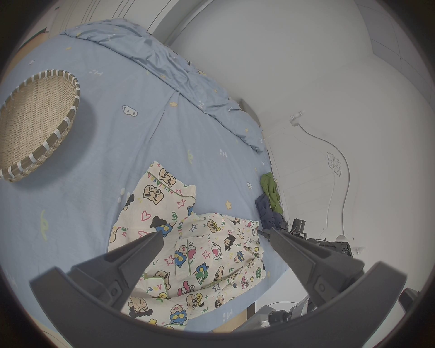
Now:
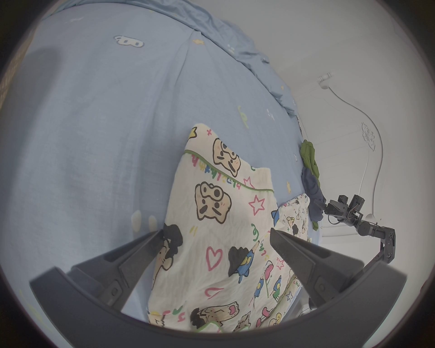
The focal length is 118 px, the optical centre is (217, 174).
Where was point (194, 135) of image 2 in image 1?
[151, 166]
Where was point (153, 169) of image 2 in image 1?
[132, 176]
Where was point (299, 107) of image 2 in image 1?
[272, 144]
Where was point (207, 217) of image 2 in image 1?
[148, 199]
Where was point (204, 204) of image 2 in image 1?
[149, 193]
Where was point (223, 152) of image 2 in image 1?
[165, 175]
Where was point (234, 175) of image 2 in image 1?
[170, 186]
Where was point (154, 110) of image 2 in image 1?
[137, 154]
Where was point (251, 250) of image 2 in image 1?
[169, 223]
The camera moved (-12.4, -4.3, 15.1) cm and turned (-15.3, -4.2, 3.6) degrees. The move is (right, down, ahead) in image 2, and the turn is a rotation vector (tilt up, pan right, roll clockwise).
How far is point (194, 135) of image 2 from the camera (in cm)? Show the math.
Same point in image 1: (151, 166)
Lens distortion: too large to triangulate
Depth ~ 11.6 cm
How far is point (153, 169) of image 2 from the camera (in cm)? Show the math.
Same point in image 1: (132, 176)
Lens distortion: too large to triangulate
Depth ~ 9.0 cm
